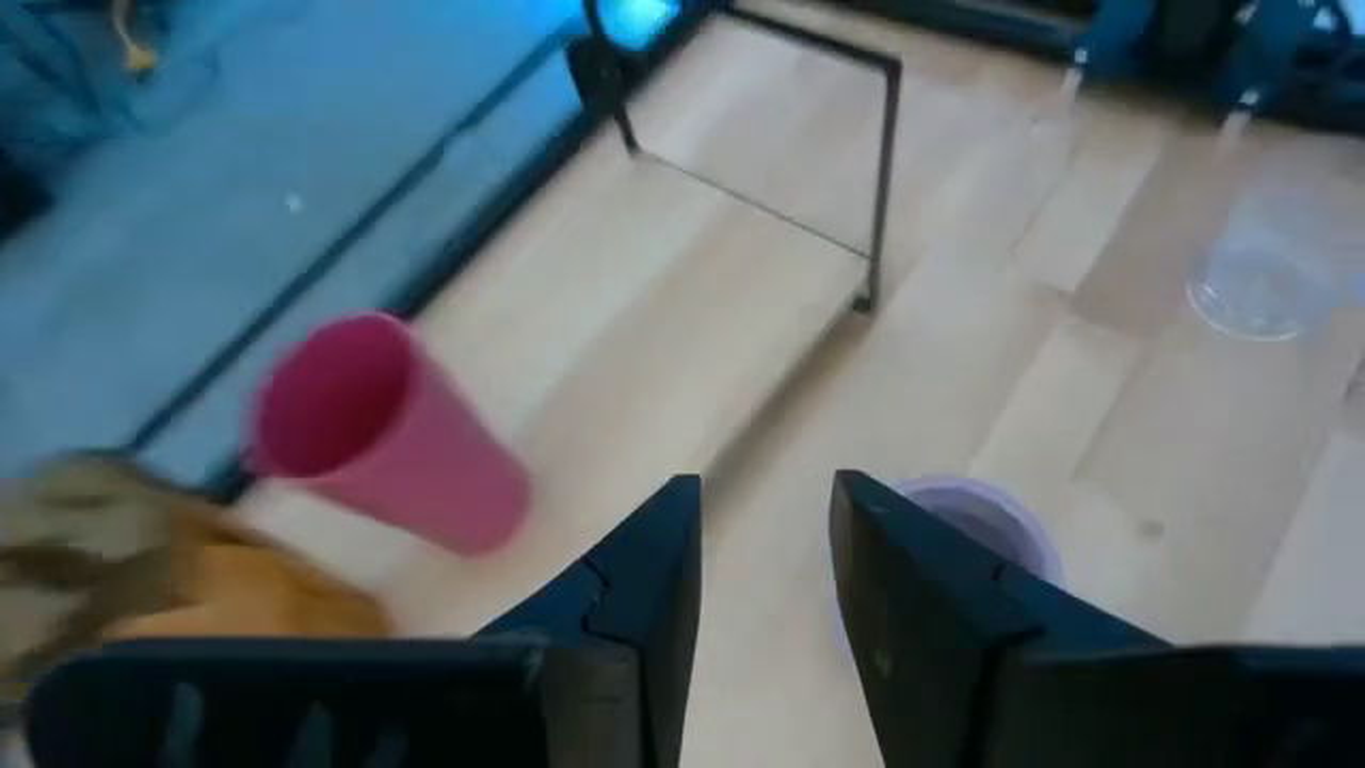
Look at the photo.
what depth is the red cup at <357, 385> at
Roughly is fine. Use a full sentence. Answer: From where the picture was taken, the red cup at <357, 385> is about 294 millimeters away.
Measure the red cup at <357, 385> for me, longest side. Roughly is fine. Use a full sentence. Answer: In the real world, the longest dimension of the red cup at <357, 385> is about 130 millimeters.
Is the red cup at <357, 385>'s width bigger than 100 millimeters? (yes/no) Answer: no
